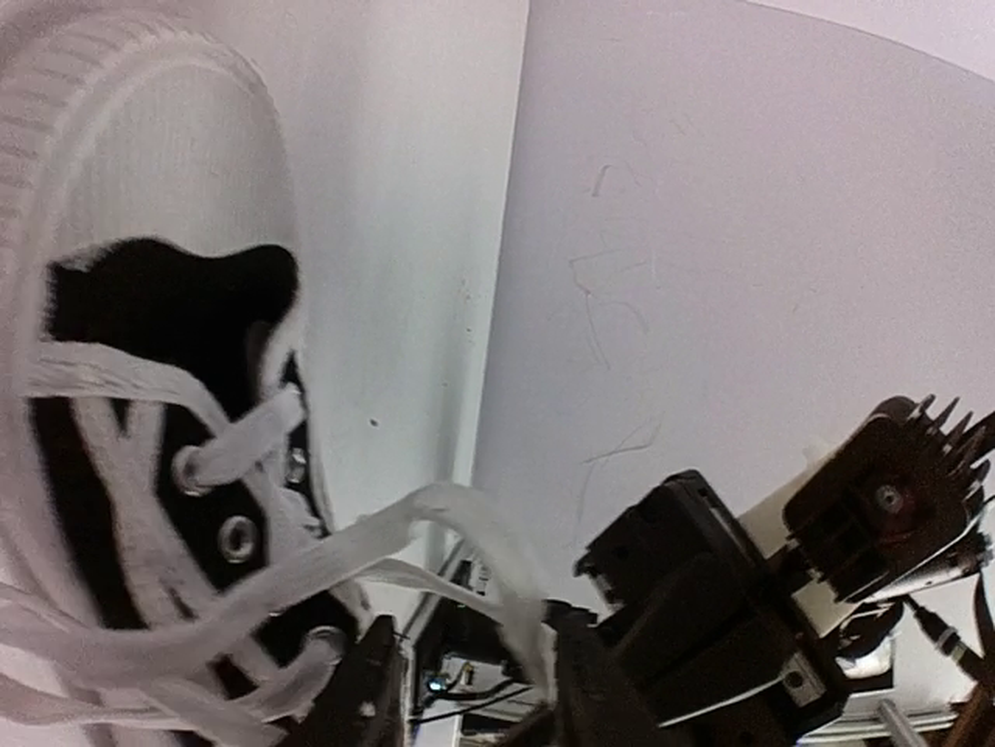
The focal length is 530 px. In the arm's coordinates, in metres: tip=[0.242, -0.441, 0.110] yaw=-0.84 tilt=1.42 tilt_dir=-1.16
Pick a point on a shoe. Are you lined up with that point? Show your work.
Shoe: pixel (188, 592)
Where the gripper would land, going straight down: (336, 602)
Error right in the picture ≈ -0.013 m
Error up in the picture ≈ 0.025 m
Picture right, in the arm's axes = (cos(yaw), sin(yaw)) = (cos(-0.84), sin(-0.84)) = (0.667, -0.745)
Picture up, in the arm's axes = (-sin(yaw), cos(yaw)) = (0.745, 0.667)
Move = error right * picture right + error up * picture up = -0.013 * (0.667, -0.745) + 0.025 * (0.745, 0.667) = (0.010, 0.026) m
New position = tip + move = (0.242, -0.441) + (0.010, 0.026) = (0.252, -0.415) m
Length of the move = sqrt(0.010^2 + 0.026^2) = 0.028 m
Lined up (within 0.02 m)? 0.028 >= 0.02, so no
